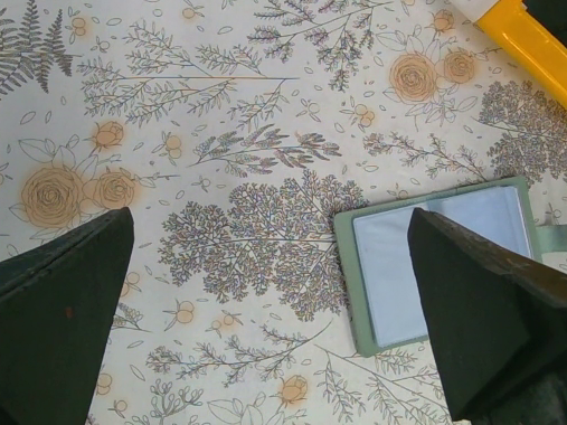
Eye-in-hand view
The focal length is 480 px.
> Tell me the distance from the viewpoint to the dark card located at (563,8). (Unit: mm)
400 mm
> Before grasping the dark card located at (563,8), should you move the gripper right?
yes
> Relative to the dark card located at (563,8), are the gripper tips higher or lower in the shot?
lower
